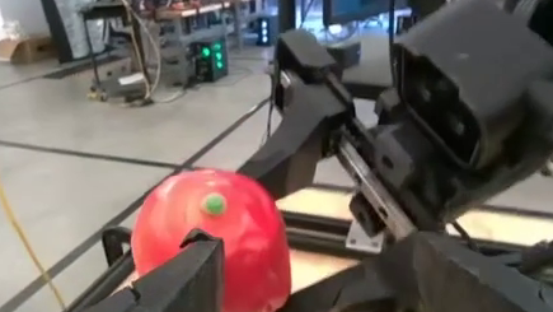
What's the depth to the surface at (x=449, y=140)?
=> It's roughly 16 cm from the lens.
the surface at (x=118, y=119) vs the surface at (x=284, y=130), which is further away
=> Probably the surface at (x=118, y=119).
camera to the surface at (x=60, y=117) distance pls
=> 399 cm or so.
